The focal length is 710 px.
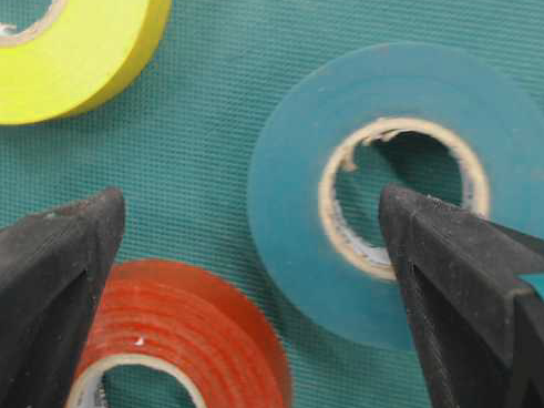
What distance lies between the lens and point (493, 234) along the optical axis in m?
0.13

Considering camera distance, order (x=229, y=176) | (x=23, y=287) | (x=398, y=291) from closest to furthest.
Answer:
(x=23, y=287) → (x=398, y=291) → (x=229, y=176)

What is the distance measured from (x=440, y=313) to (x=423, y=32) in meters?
0.07

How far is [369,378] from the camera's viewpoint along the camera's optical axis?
18.8 centimetres

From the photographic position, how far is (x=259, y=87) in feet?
0.59

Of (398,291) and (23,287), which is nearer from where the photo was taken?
(23,287)

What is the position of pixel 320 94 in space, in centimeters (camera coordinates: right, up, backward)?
(1.1, 2.5, -16.0)

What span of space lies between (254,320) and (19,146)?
0.08 metres

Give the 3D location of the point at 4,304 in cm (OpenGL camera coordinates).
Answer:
(-3.8, -1.4, -10.0)

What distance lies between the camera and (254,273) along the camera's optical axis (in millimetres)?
188

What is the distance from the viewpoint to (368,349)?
0.19m

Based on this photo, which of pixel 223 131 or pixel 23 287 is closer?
pixel 23 287

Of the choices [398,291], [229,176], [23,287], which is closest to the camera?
[23,287]

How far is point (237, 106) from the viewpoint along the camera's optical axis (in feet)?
0.59

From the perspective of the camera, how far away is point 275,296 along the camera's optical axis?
188mm

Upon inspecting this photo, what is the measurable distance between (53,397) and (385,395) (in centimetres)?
9.4

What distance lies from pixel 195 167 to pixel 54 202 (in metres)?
0.04

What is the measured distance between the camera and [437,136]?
0.16m

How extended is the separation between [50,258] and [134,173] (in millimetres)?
72

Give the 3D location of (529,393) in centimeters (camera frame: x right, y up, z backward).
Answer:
(3.4, -2.5, -9.6)

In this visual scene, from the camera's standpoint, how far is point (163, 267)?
178 millimetres

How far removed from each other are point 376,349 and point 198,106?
7.8 centimetres

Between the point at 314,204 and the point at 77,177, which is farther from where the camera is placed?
the point at 77,177
